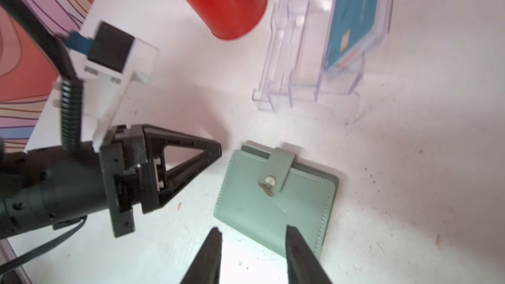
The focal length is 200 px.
**Depth to the sage-green card holder @ (275,193), please. A rough figure will do.**
Approx. 18 cm

**For a two-finger grasp, how wide is the sage-green card holder @ (275,193)? A rough figure will do.**
Approx. 10 cm

